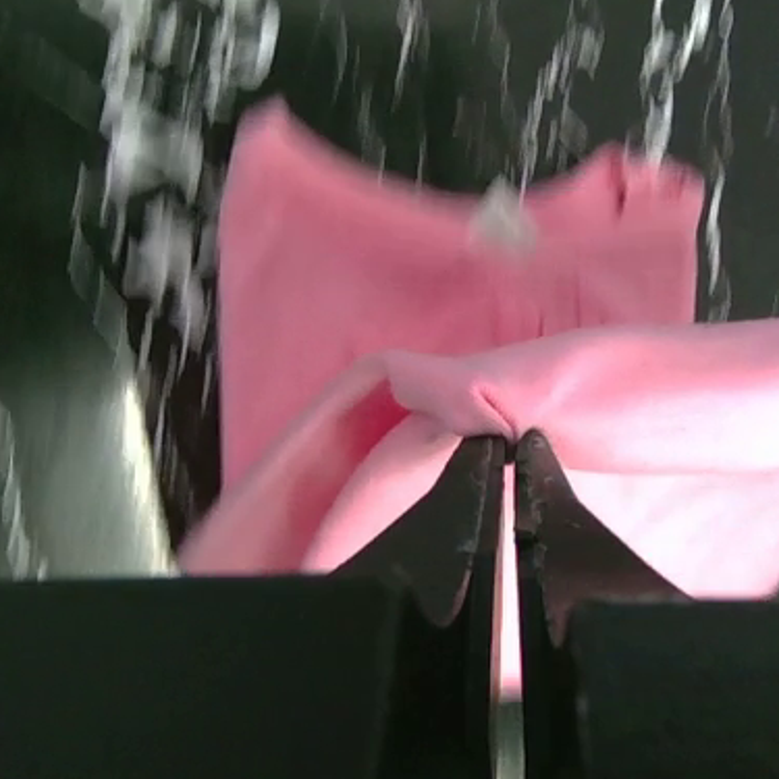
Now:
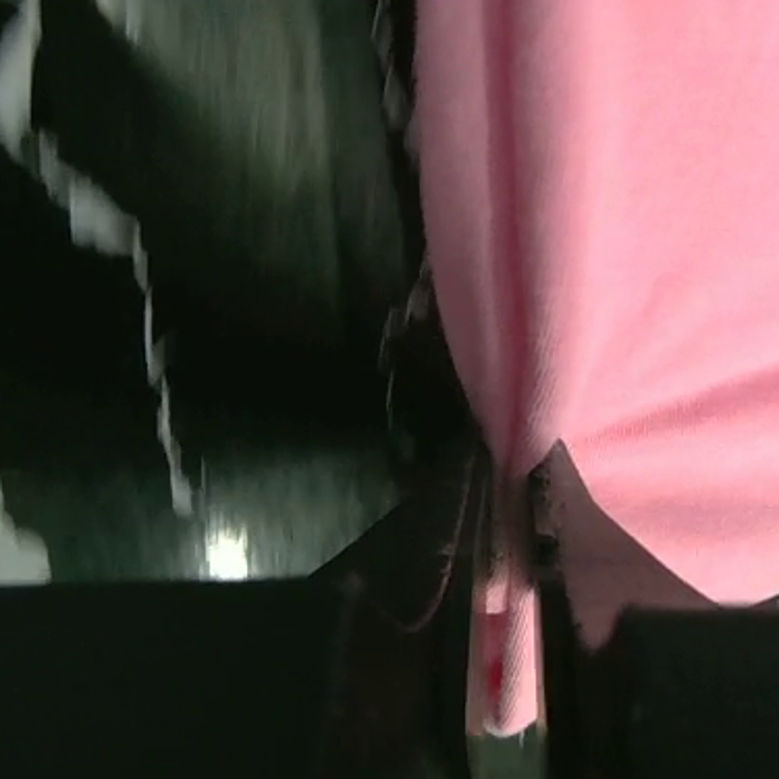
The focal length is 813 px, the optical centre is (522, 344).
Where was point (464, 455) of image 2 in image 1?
on the gripper
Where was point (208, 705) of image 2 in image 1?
on the gripper
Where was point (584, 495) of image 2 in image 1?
on the gripper
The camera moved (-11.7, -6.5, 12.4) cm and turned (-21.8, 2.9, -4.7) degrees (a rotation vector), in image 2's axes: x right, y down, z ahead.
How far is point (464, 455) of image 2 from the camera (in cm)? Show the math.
In image 1: it moves with the camera, so can't triangulate
Depth by eye ≈ 12.5 cm
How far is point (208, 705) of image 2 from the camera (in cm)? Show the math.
In image 1: it moves with the camera, so can't triangulate
Depth by eye ≈ 3.1 cm
